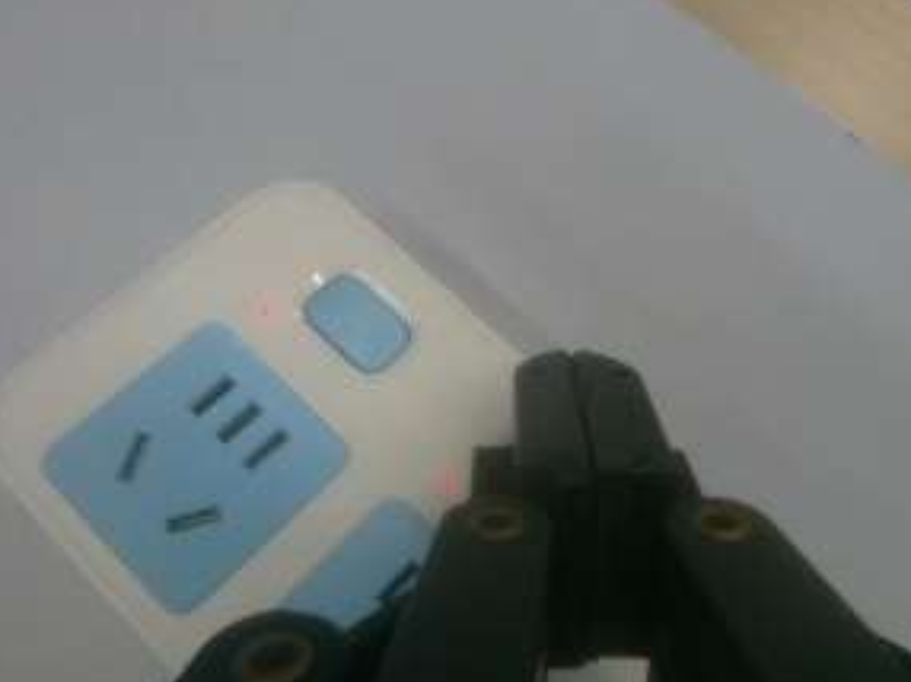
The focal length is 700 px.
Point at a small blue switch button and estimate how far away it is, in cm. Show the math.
Position in the image: (358, 320)
Edges: (322, 286), (394, 358)
Size in pixels = sqrt((394 - 322)^2 + (358 - 286)^2) = 102 px
Physical size: about 1.8 cm
Depth = focal length * physical size / size in pixels = 700 * 1.8 / 102 = 12.4 cm
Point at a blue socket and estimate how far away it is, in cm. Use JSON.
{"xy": [192, 463], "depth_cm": 10.6}
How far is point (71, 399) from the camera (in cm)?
10.8
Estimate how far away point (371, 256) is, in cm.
12.3
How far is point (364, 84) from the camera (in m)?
0.172
